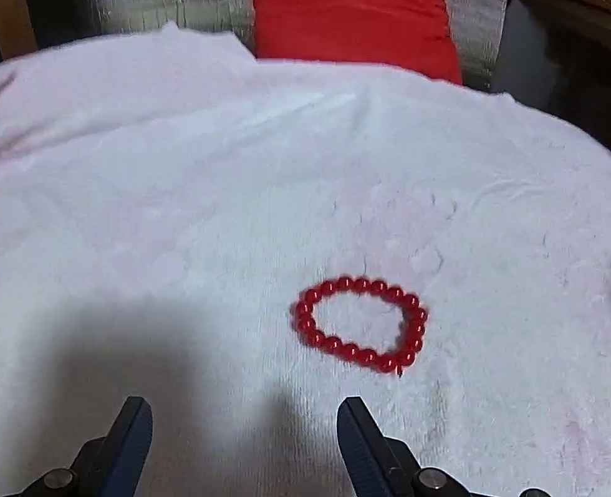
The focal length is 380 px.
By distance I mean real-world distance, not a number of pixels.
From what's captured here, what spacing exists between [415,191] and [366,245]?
7.8cm

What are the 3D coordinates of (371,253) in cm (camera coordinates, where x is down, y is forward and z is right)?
(0.2, 22.7, 3.9)

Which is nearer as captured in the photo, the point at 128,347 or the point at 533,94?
the point at 128,347

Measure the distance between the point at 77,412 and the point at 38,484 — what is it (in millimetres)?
97

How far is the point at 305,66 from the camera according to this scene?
500 millimetres

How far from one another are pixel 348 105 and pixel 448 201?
19.9cm

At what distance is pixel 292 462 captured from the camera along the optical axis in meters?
0.135

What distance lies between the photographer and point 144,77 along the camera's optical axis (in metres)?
0.412

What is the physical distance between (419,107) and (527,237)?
24.9cm

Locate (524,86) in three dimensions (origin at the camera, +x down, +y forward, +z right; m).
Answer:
(-0.460, 0.868, 0.614)

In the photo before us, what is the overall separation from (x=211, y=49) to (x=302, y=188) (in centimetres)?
31.3

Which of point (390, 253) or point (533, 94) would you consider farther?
point (533, 94)

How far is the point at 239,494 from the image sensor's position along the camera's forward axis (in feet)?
0.404

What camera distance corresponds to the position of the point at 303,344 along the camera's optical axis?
7.01 inches

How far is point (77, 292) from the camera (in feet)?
0.631

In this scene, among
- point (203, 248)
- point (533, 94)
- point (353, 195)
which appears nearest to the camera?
point (203, 248)

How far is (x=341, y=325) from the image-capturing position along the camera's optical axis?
0.187 m

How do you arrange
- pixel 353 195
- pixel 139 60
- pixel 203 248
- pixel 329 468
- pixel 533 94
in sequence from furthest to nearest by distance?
1. pixel 533 94
2. pixel 139 60
3. pixel 353 195
4. pixel 203 248
5. pixel 329 468

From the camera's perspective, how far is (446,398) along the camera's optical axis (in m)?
0.159

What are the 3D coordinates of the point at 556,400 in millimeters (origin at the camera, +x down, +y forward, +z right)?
(70, 158, 136)

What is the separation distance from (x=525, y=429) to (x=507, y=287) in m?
0.092

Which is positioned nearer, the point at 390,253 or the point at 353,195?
the point at 390,253

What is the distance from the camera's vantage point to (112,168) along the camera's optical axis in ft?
0.999
